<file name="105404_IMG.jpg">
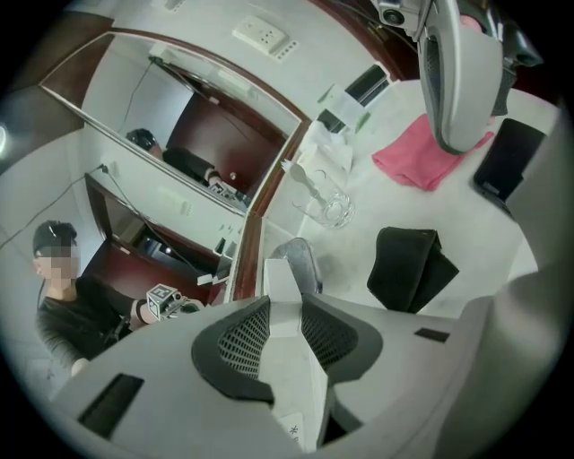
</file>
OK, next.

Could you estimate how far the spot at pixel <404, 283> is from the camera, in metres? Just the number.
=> 0.091
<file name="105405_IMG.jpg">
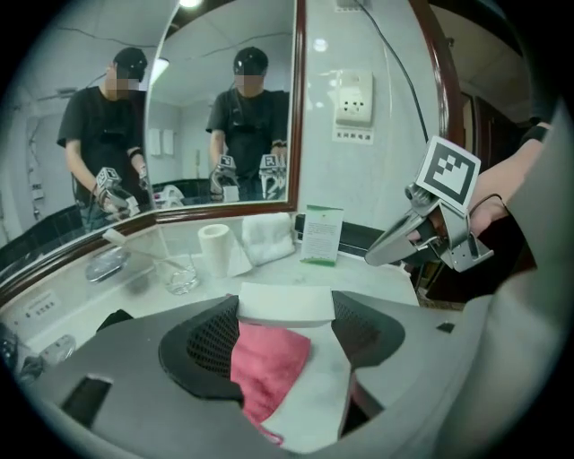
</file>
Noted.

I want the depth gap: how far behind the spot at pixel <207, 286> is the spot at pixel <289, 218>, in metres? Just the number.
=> 0.111
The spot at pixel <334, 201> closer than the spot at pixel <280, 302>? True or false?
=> False
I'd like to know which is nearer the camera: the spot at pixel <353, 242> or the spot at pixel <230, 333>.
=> spot at pixel <230, 333>
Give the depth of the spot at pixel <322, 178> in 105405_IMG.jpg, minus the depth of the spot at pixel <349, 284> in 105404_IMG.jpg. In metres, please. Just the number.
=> 0.171
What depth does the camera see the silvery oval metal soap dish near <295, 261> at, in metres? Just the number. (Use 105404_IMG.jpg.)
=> 0.161
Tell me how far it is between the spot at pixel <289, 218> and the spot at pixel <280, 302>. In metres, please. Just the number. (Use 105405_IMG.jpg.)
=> 0.285
